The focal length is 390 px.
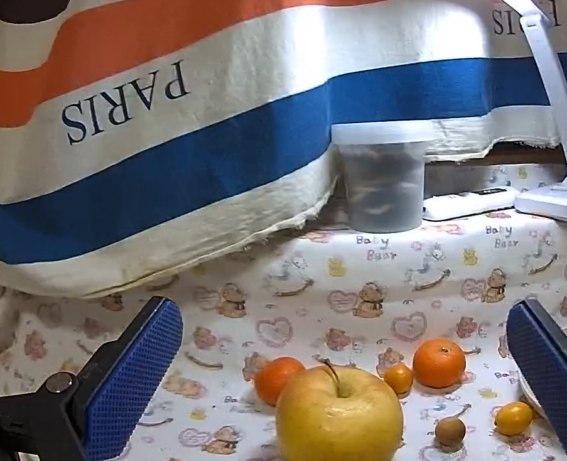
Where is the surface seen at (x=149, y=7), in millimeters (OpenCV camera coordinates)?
(-129, -195, 293)

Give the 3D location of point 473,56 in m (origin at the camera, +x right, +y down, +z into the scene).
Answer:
(0.197, -0.182, 0.341)

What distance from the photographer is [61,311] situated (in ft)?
1.255

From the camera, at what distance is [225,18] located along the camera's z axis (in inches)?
11.70

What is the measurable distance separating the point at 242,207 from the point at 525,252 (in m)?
0.287

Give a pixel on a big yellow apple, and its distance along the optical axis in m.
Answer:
(339,427), 0.211 m

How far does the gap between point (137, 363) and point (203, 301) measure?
0.289 m

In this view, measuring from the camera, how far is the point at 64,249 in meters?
0.314

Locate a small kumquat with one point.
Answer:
(399,379)

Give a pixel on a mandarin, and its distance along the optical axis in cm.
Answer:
(439, 361), 31.7 cm

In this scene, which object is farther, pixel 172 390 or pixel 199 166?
pixel 172 390

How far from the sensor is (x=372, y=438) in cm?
20.8

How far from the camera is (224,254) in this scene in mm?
362

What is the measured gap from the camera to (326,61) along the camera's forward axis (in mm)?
352

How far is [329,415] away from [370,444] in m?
0.031

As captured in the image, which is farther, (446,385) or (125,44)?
(446,385)

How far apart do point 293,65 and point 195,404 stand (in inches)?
12.78

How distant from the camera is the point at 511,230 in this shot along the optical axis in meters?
0.342

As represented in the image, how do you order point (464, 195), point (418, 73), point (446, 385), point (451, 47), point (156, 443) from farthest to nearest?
point (464, 195), point (418, 73), point (451, 47), point (446, 385), point (156, 443)

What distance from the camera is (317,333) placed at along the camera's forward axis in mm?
370
